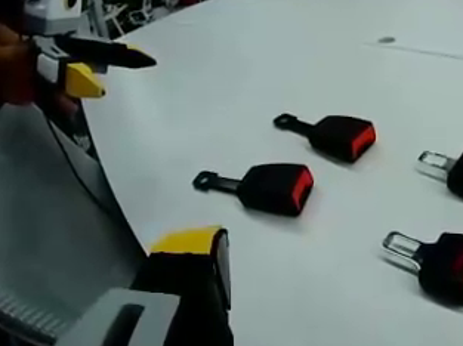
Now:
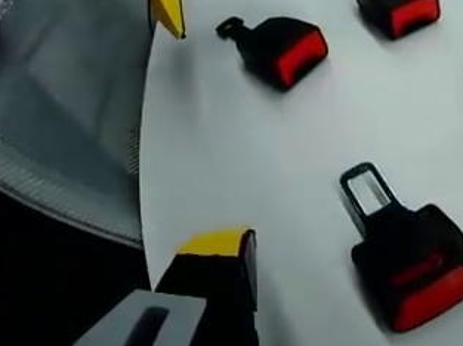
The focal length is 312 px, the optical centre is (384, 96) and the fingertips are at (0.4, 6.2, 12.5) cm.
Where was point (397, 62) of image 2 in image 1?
[361, 176]
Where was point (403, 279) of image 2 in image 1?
[457, 266]
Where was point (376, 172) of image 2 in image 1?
[400, 234]
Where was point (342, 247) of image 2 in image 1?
[406, 285]
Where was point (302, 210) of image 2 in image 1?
[364, 279]
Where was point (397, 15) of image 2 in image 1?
[354, 144]
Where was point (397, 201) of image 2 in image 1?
[422, 242]
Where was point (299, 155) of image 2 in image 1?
[338, 251]
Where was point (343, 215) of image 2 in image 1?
[392, 268]
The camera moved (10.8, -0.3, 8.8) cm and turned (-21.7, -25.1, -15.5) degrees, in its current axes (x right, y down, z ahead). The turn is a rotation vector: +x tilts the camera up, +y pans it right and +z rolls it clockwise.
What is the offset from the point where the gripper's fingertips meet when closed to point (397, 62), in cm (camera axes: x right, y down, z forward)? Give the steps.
Same point in image 1: (361, 176)
Lens distortion: small
Corrected for the turn = (361, 176) rotated by (21.7, 25.1, 15.5) degrees = (497, 67)
Parallax in x = 497 - 397 = 100 px
Pixels from centre = 497 - 384 = 113 px
Depth = (focal length × move right - pixels from centre × move ahead) / parallax = (312 × 10.8 - 113 × 8.8) / 100 = (3369.6 - 994.4) / 100 = 2375.2 / 100 = 23.8 cm
Right of the camera = (x - centre x) × depth / focal length = (397 - 384) × 23.8 / 312 = 1.0 cm
Down from the camera = (y - centre y) × depth / focal length = (62 - 96) × 23.8 / 312 = -2.6 cm
Offset = (right, down, depth) - fingertips = (1.0, -2.6, 23.8) - (0.4, 6.2, 12.5) = (0.6, -8.8, 11.3) cm
Between the fingers? no
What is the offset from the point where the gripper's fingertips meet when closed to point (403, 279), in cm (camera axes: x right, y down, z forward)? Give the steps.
Same point in image 1: (457, 266)
Lens distortion: large, but it has little effect on this depth
Corrected for the turn = (457, 266) rotated by (21.7, 25.1, 15.5) degrees = (565, 182)
Parallax in x = 565 - 403 = 162 px
Pixels from centre = 565 - 384 = 181 px
Depth = (focal length × move right - pixels from centre × move ahead) / parallax = (312 × 10.8 - 181 × 8.8) / 162 = (3369.6 - 1592.8) / 162 = 1776.8 / 162 = 11.0 cm
Right of the camera ≈ 0.8 cm
Down from the camera ≈ 7.4 cm
Offset = (right, down, depth) - fingertips = (0.8, 7.4, 11.0) - (0.4, 6.2, 12.5) = (0.4, 1.2, -1.5) cm
Between the fingers? maybe
